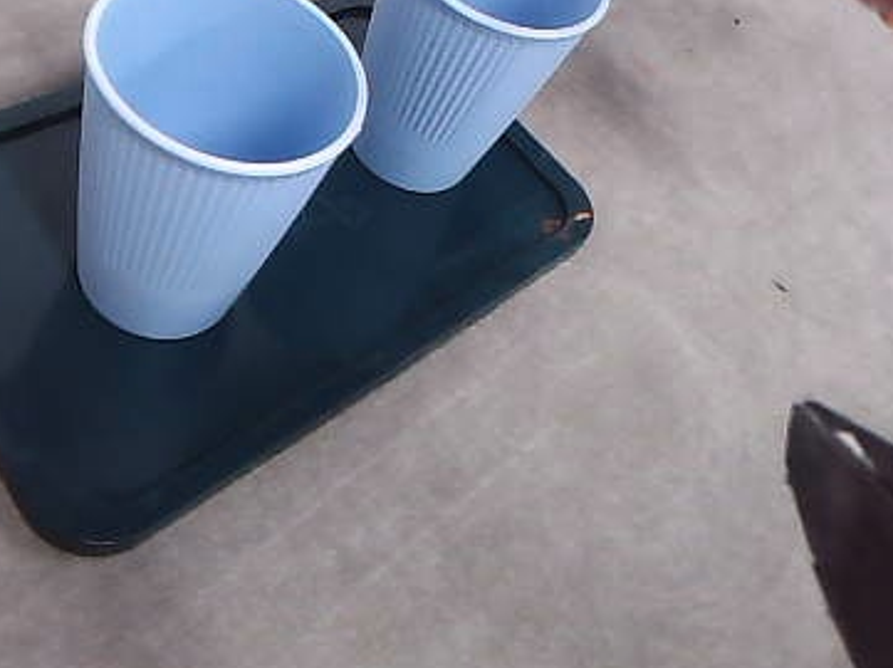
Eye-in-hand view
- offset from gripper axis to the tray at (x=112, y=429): Left by 8.3 cm, down by 12.8 cm
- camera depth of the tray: 35.3 cm
